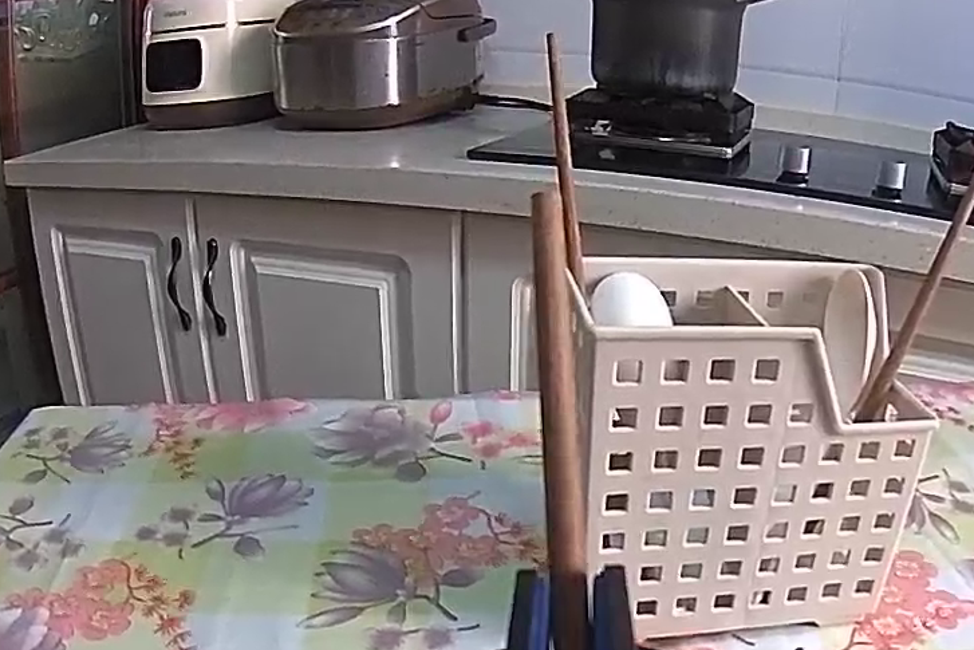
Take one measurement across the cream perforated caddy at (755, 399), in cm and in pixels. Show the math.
True size ≈ 16.1 cm
Endpoints: (747, 260), (769, 627)
Size in the image = sqrt((769 - 747)^2 + (627 - 260)^2) = 368 px
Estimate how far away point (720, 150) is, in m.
0.917
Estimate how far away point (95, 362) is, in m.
1.131
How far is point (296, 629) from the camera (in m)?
0.340
